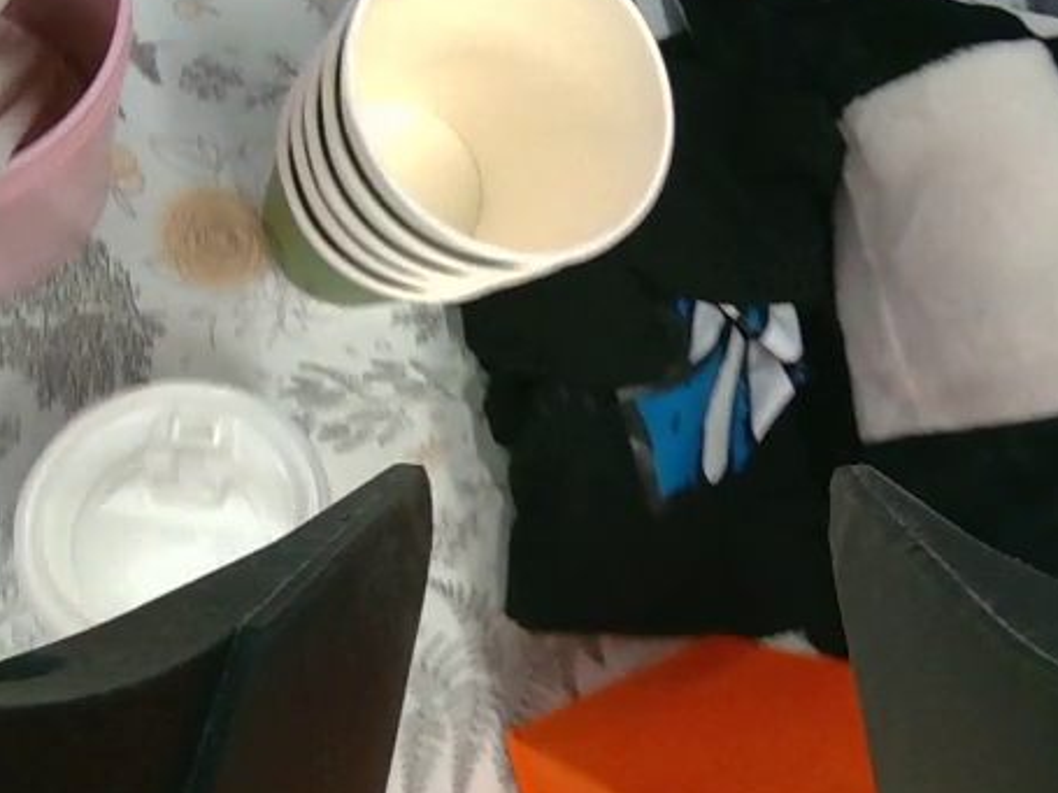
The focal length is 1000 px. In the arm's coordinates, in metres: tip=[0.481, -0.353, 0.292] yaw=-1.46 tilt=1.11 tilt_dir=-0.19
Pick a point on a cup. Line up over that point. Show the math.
Cup: pixel (475, 126)
Spot straight below the gripper: (262, 489)
Offset right in the image ≈ 0.043 m
Offset up in the image ≈ 0.122 m
Image right, in the arm's axes = (cos(yaw), sin(yaw)) = (cos(-1.46), sin(-1.46)) = (0.111, -0.994)
Image up, in the arm's axes = (-sin(yaw), cos(yaw)) = (0.994, 0.111)
Move = offset right × image right + offset up × image up = 0.043 × (0.111, -0.994) + 0.122 × (0.994, 0.111) = (0.126, -0.029) m
New position = tip + move = (0.481, -0.353) + (0.126, -0.029) = (0.607, -0.382) m
Length of the move = √(0.126² + (-0.029)²) = 0.129 m
Lined up before the move (within 0.02 m)? 0.129 ≥ 0.02, so no
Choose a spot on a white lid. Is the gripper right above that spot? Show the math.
White lid: pixel (175, 477)
Spot straight below the gripper: (262, 489)
Offset right in the image ≈ -0.036 m
Offset up in the image ≈ 0.003 m
Image right, in the arm's axes = (cos(yaw), sin(yaw)) = (cos(-1.46), sin(-1.46)) = (0.111, -0.994)
Image up, in the arm's axes = (-sin(yaw), cos(yaw)) = (0.994, 0.111)
Move = offset right × image right + offset up × image up = -0.036 × (0.111, -0.994) + 0.003 × (0.994, 0.111) = (-0.001, 0.036) m
New position = tip + move = (0.481, -0.353) + (-0.001, 0.036) = (0.480, -0.317) m
Length of the move = √((-0.001)² + 0.036²) = 0.036 m
Lined up (within 0.02 m)? 0.036 ≥ 0.02, so no
